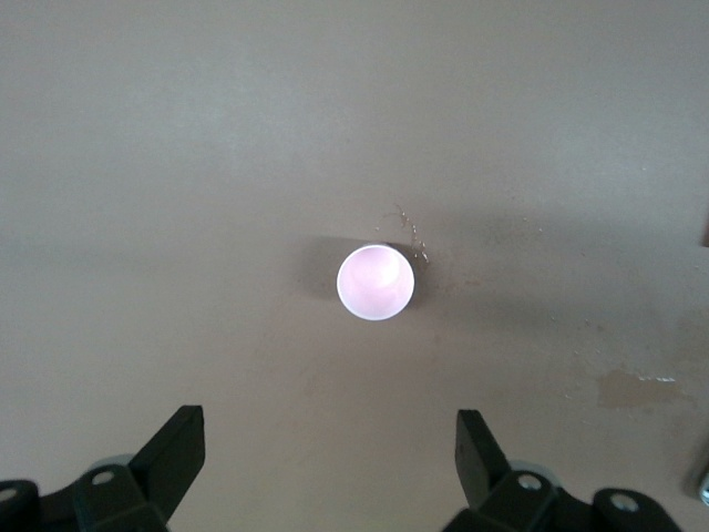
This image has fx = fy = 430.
> What three-part shift, in the hand's frame, reaches the cup at (x=377, y=283)? Measure in inches.
It's 1 inch to the right, 1 inch up and 13 inches forward.
